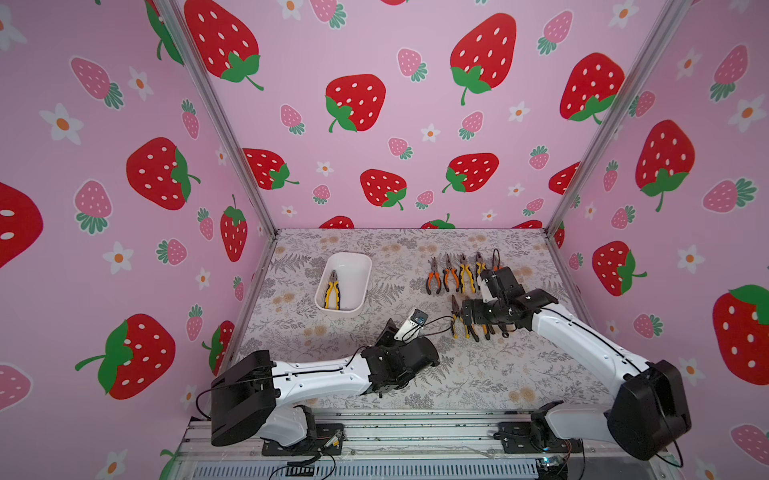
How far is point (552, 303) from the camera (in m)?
0.583
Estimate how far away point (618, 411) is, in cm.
43.6
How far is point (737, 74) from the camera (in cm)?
57.5
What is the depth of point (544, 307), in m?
0.577
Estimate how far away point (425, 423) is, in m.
0.786
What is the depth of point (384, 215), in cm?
121.0
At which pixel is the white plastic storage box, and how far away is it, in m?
(353, 270), 1.091 m
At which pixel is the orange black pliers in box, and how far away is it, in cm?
(445, 272), 108.8 cm
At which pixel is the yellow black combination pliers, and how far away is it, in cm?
(334, 283), 104.7 cm
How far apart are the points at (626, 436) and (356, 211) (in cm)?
102.5
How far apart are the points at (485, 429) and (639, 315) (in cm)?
53.2
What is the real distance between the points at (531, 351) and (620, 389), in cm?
50.9
